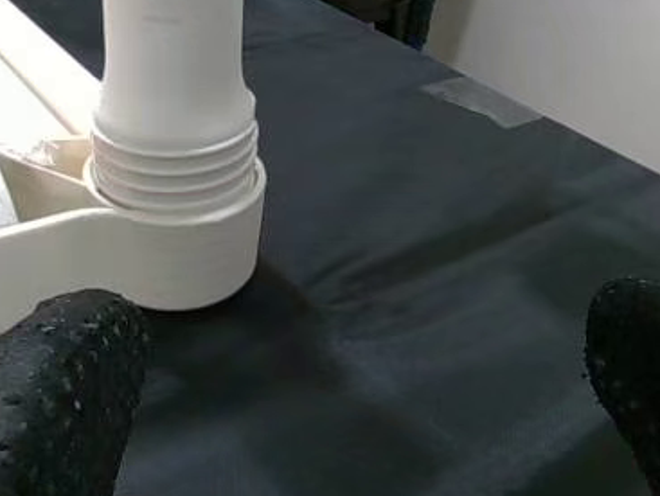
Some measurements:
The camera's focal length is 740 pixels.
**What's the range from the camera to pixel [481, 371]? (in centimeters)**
Maybe 21.9 centimeters.

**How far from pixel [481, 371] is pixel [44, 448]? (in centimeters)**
I get 16.8 centimeters.

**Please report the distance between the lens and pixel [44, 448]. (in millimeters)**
Somewhere near 67 millimeters.

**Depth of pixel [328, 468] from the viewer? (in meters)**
Pixel [328, 468] sits about 0.184 meters away.

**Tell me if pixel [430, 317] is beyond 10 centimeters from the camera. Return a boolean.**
True

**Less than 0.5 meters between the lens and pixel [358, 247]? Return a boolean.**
True

